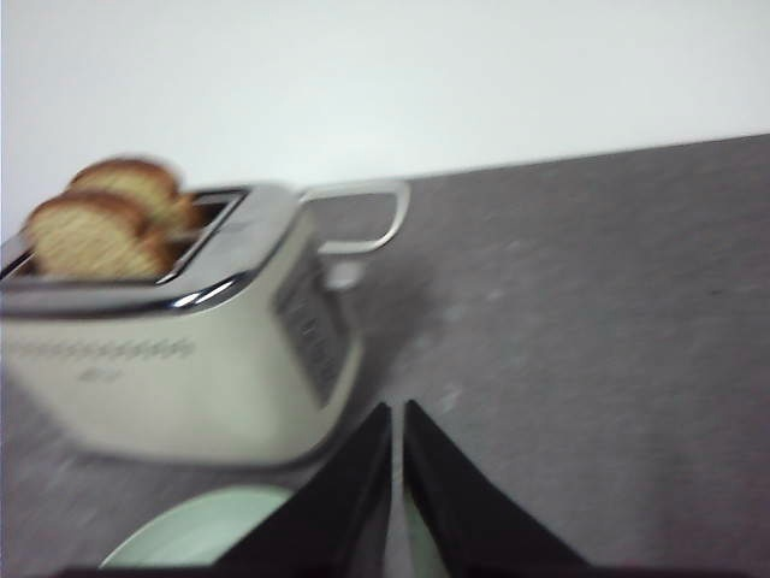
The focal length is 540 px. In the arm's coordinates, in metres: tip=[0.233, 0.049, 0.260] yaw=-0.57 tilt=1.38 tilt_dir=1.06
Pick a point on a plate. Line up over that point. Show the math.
Plate: at (206, 536)
Where the gripper would land: below the picture
Error right in the picture ~ -0.196 m
Error up in the picture ~ 0.137 m
Picture right, in the arm's axes = (cos(yaw), sin(yaw)) = (cos(-0.57), sin(-0.57)) = (0.842, -0.540)
Picture up, in the arm's axes = (-sin(yaw), cos(yaw)) = (0.540, 0.842)
Move = error right * picture right + error up * picture up = -0.196 * (0.842, -0.540) + 0.137 * (0.540, 0.842) = (-0.091, 0.221) m
Target = tip + move = (0.233, 0.049) + (-0.091, 0.221) = (0.142, 0.270) m
Length of the move = sqrt((-0.091)**2 + 0.221**2) = 0.239 m
Lined up to begin with (within 0.02 m)? 0.239 >= 0.02, so no
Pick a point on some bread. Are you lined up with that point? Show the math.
Bread: at (90, 237)
Where the gripper would land: below the picture
Error right in the picture ~ -0.207 m
Error up in the picture ~ 0.223 m
Picture right, in the arm's axes = (cos(yaw), sin(yaw)) = (cos(-0.57), sin(-0.57)) = (0.842, -0.540)
Picture up, in the arm's axes = (-sin(yaw), cos(yaw)) = (0.540, 0.842)
Move = error right * picture right + error up * picture up = -0.207 * (0.842, -0.540) + 0.223 * (0.540, 0.842) = (-0.054, 0.300) m
Target = tip + move = (0.233, 0.049) + (-0.054, 0.300) = (0.179, 0.349) m
Length of the move = sqrt((-0.054)**2 + 0.300**2) = 0.305 m
Lined up (within 0.02 m)? 0.305 >= 0.02, so no
